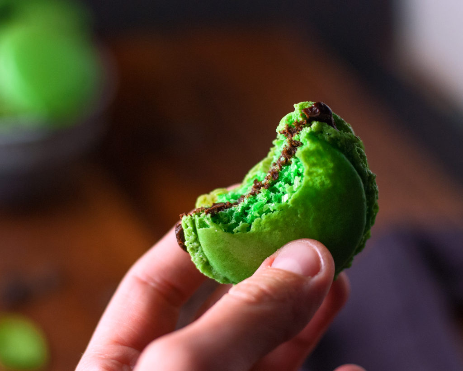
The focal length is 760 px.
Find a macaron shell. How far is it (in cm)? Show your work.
Pixel: (293, 219)
Edges: (200, 269), (360, 181)
Apparent span = √((360 - 200)² + (269 - 181)²) = 183 px
True span ≈ 4.7 cm
Distance from the camera = focal length × true span / apparent span = 760 × 4.7 / 183 = 19.5 cm
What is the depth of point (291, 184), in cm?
20.0
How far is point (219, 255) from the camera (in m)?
0.203
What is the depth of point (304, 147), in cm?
19.6
